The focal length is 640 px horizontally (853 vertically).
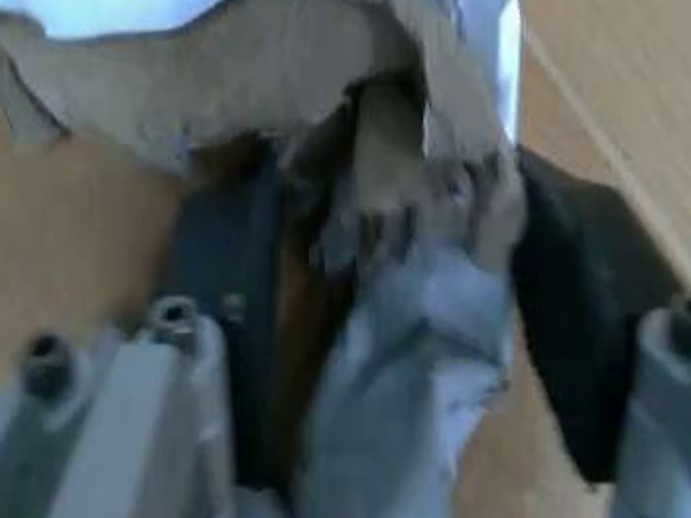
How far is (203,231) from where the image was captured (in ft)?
0.347

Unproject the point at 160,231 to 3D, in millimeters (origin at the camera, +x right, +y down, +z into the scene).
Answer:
(-39, -4, 131)

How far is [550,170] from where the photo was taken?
11.9 centimetres

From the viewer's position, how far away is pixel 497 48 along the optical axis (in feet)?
0.386

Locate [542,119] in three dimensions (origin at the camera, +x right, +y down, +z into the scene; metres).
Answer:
(0.040, -0.022, 0.132)

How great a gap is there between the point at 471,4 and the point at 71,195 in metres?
0.086

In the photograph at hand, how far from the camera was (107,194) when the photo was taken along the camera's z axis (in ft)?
0.428

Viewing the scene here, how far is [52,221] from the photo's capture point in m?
0.130

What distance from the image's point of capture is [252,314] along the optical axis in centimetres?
9.6

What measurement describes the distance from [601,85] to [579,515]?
0.064m

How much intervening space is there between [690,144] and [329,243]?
0.246ft

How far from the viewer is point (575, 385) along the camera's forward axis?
102 mm

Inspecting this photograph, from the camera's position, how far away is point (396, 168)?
11.4cm

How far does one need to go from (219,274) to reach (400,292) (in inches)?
1.37

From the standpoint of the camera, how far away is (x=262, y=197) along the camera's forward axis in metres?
0.112

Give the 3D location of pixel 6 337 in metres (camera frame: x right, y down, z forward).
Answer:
(-0.069, 0.012, 0.127)
